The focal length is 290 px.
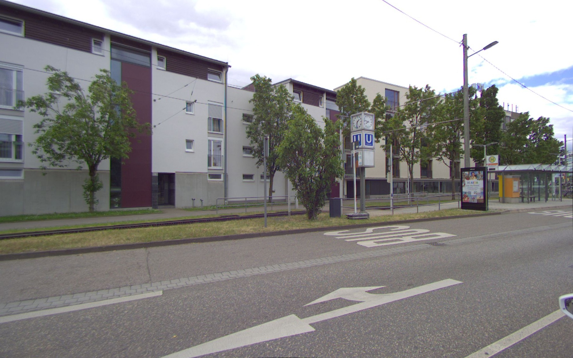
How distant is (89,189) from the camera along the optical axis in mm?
16495

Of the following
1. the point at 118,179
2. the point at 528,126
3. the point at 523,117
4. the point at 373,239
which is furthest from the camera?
the point at 528,126

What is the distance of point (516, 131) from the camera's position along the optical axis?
41.1 meters

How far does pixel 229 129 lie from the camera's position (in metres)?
24.5

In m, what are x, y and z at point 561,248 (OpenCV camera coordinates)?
(6.55, 1.55, 7.05)

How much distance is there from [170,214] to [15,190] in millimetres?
8632

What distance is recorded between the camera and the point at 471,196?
652 inches

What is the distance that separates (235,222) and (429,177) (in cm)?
3422

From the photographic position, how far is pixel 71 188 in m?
17.4

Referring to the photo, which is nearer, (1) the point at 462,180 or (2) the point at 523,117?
(1) the point at 462,180

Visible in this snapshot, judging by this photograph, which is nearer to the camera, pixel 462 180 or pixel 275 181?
pixel 462 180

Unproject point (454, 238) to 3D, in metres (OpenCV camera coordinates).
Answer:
(4.98, 1.66, 8.83)

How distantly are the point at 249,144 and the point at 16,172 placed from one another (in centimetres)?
1524

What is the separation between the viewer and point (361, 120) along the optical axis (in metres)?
13.3

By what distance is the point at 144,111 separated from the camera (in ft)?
65.5

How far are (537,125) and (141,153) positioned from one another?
161 ft

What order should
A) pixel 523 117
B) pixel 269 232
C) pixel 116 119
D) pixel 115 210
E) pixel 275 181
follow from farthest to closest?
pixel 523 117 → pixel 275 181 → pixel 115 210 → pixel 116 119 → pixel 269 232

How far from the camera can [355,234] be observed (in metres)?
8.95

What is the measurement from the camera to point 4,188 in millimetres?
15565

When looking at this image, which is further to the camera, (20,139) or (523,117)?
(523,117)

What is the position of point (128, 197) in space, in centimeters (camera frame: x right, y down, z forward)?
(-1054, 103, 1931)

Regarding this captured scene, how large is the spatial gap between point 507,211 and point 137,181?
22125 millimetres

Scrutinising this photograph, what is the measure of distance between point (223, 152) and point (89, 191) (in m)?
9.58
